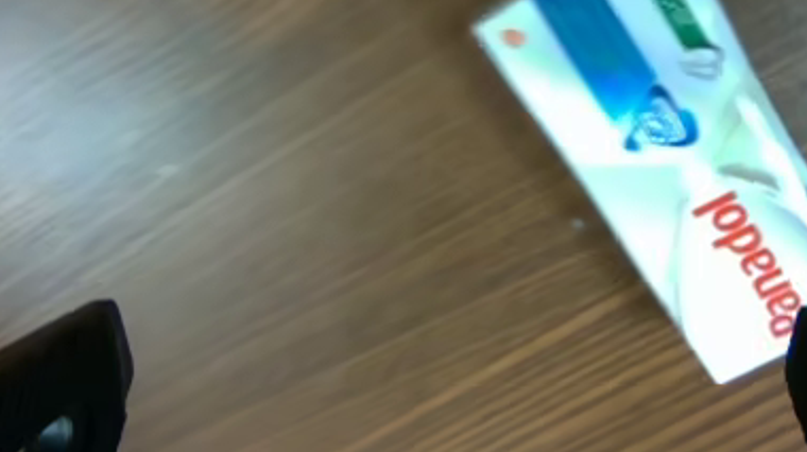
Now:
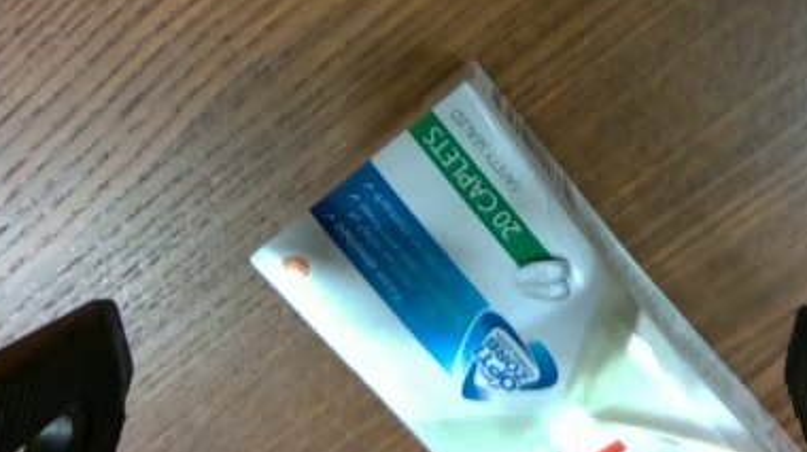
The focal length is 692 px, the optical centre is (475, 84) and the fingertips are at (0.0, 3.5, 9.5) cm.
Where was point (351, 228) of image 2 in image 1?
[561, 10]
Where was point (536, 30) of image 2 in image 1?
out of view
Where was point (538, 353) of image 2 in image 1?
[687, 118]
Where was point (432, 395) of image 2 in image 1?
[600, 145]
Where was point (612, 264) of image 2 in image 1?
[750, 59]
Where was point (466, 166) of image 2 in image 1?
out of view
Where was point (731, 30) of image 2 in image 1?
out of view
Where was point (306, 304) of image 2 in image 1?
[516, 68]
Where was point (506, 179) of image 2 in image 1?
out of view
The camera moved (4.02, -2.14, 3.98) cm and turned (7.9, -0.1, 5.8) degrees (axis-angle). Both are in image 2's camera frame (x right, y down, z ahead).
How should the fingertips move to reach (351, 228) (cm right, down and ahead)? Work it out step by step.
In image 1: (561, 10)
Lens distortion: small
With the camera's turn undone = (561, 10) rotated by (-7.9, 0.1, -5.8) degrees = (559, 97)
Shift in x = 559 − 351 = 208 px
Pixels from centre = 559 − 475 = 84 px
Depth = (focal length × move right − pixels from centre × move ahead) / shift = (692 × 4.02 − 84 × 3.98) / 208 = (2781.84 − 334.32) / 208 = 2447.52 / 208 = 11.8 cm
Right of the camera = (x − centre x) × depth / focal length = (351 − 475) × 11.8 / 692 = -2.1 cm
Down from the camera = (y − centre y) × depth / focal length = (228 − 84) × 11.8 / 692 = 2.5 cm
From the fingertips = (right, down, depth) − fingertips = (-2.1, 2.5, 11.8) − (0.0, 3.5, 9.5) = (-2.1, -1.0, 2.3) cm
Is that point where the fingertips would close? no
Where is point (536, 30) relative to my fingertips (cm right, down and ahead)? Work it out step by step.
In image 1: out of view, so can't triangulate
Depth by eye ≈ 13.8 cm
Right of the camera = (x − centre x) × depth / focal length = (536 − 475) × 13.8 / 692 = 1.2 cm
Down from the camera = (y − centre y) × depth / focal length = (30 − 84) × 13.8 / 692 = -1.1 cm
From the fingertips = (right, down, depth) − fingertips = (1.2, -1.1, 13.8) − (0.0, 3.5, 9.5) = (1.2, -4.6, 4.3) cm
Is that point where the fingertips would close? no
